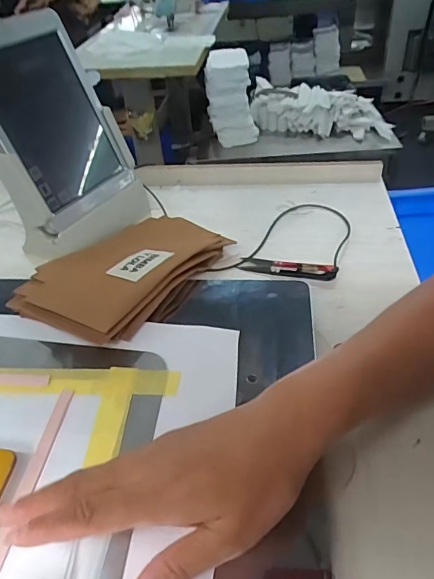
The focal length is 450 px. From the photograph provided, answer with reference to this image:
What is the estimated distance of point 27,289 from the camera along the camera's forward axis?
17.63 inches

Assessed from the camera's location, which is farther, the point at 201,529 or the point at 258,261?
the point at 258,261

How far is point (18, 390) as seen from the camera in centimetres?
36.9

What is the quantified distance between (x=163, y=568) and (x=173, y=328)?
20.5 cm

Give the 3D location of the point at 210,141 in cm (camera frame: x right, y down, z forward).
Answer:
(-2.5, -54.8, 167.6)

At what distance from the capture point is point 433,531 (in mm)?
293

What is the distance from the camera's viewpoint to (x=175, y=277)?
0.451 metres

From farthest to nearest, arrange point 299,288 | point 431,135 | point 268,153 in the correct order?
point 431,135 > point 268,153 > point 299,288

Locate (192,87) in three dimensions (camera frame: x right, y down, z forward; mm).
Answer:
(-141, -1151, 2579)

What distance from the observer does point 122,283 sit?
43.0cm

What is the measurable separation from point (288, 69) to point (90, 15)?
44.30 inches

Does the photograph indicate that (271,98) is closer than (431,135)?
Yes

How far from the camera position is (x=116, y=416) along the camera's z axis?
0.340 m

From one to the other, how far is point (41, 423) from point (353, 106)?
1601mm

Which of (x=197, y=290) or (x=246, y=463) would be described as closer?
(x=246, y=463)

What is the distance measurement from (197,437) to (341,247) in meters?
0.320

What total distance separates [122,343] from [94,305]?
0.046 m

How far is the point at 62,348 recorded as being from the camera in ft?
1.327

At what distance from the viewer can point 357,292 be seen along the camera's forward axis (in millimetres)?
460

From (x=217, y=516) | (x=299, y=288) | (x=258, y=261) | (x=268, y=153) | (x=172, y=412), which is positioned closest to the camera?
(x=217, y=516)

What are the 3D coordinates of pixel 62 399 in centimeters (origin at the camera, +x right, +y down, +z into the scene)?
(-12.2, 8.7, 35.8)

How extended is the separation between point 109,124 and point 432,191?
474 millimetres

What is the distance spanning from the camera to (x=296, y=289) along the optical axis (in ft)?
1.429
